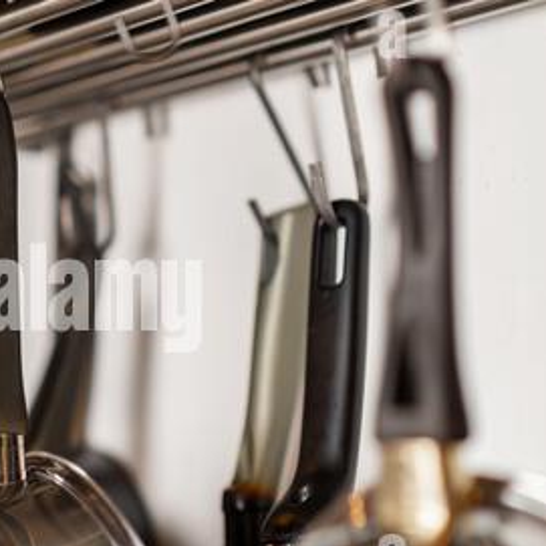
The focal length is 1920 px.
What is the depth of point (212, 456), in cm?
111.2
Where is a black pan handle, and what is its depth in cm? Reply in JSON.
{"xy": [424, 260], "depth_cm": 72.0}
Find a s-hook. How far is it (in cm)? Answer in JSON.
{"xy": [351, 119], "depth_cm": 95.3}
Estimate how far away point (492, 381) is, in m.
0.94
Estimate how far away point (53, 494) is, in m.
0.92
